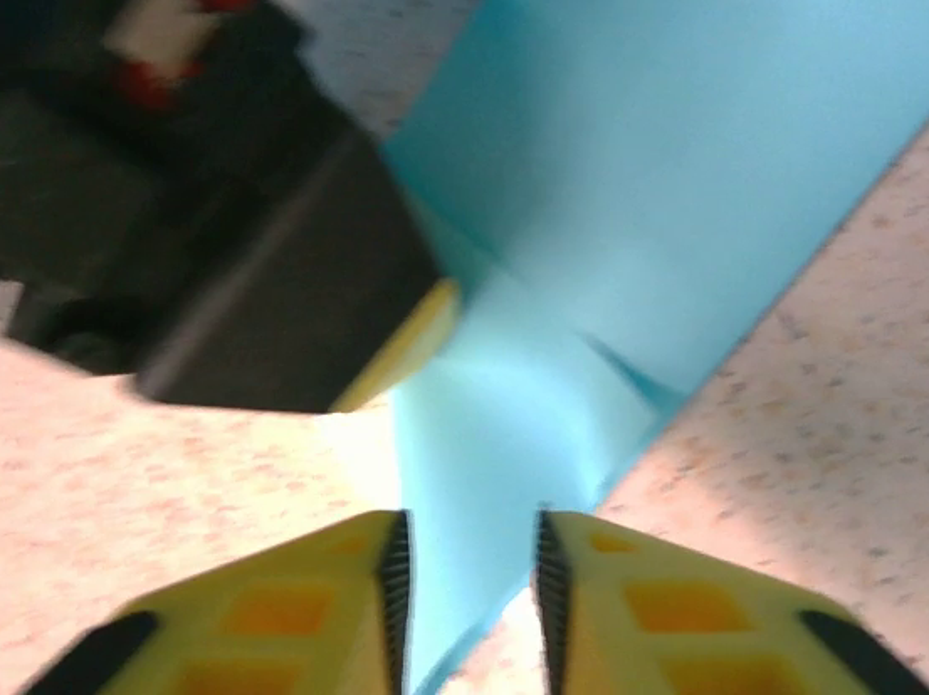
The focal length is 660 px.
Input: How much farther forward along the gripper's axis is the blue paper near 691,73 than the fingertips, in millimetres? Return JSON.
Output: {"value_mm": 84}
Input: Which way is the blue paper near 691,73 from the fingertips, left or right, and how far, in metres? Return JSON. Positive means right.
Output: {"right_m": 0.048}
